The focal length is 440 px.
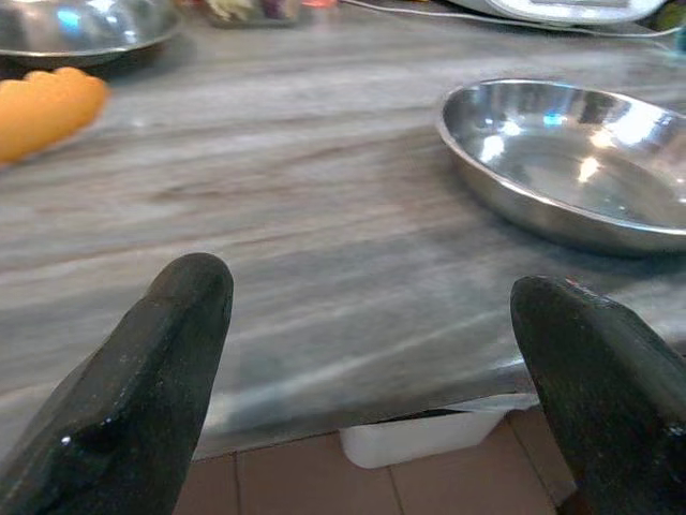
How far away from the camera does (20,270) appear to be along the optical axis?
0.162m

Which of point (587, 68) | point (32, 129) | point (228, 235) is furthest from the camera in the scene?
point (587, 68)

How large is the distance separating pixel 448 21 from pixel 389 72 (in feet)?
0.723

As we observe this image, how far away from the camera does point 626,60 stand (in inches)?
17.57

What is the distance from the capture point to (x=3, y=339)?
139 millimetres

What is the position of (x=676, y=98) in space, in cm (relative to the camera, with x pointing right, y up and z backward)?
(28.4, 13.5, -36.4)

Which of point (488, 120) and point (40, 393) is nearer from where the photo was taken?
point (40, 393)

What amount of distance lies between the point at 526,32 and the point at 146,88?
0.436 meters

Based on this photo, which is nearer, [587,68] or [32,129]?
[32,129]

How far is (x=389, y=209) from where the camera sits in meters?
0.209

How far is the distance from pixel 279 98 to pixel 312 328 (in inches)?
8.19

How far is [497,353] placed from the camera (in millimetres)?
148

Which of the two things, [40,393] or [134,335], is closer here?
[134,335]

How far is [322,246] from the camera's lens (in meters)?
0.185

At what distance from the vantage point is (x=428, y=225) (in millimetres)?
201

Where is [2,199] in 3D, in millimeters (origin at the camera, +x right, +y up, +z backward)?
(-155, 26, -194)

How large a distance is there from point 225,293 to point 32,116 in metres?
0.188

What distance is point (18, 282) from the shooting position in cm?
15.8

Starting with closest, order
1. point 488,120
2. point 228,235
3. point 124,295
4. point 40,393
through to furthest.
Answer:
point 40,393
point 124,295
point 228,235
point 488,120

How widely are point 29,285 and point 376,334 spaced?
127 mm

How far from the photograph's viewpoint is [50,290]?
156 mm

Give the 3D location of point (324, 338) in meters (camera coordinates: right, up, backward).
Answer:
(-0.007, -0.028, -0.148)
